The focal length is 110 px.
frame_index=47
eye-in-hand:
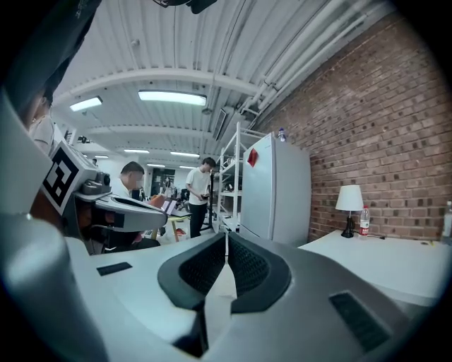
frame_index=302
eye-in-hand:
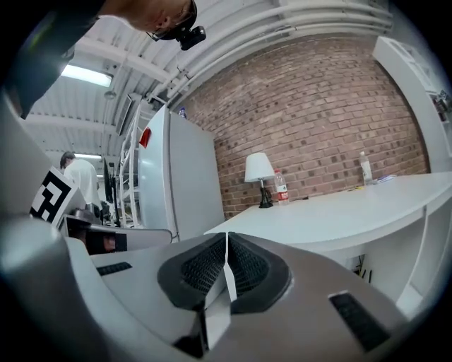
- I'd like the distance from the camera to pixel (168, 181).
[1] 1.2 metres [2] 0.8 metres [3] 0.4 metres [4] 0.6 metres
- [4] 0.6 metres
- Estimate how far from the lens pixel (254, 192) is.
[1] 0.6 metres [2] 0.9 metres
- [2] 0.9 metres
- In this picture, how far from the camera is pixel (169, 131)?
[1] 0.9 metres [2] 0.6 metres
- [2] 0.6 metres
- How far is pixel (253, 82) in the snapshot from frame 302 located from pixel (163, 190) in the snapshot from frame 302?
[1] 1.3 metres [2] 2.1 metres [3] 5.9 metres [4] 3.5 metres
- [1] 1.3 metres
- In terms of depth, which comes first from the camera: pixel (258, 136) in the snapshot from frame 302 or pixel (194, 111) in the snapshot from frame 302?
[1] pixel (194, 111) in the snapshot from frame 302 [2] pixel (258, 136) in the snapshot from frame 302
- [2] pixel (258, 136) in the snapshot from frame 302
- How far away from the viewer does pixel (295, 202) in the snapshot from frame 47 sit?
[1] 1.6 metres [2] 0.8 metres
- [2] 0.8 metres
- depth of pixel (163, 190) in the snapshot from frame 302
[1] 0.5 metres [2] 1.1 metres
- [1] 0.5 metres
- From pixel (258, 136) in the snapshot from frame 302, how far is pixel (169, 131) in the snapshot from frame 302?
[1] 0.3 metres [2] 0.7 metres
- [2] 0.7 metres
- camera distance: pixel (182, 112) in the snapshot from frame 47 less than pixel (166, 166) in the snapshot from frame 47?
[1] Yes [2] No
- [1] Yes
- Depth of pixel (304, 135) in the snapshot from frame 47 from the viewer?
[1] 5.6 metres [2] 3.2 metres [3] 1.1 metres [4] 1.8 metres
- [3] 1.1 metres
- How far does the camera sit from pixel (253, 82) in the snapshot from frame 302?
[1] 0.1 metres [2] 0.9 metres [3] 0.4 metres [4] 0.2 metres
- [2] 0.9 metres
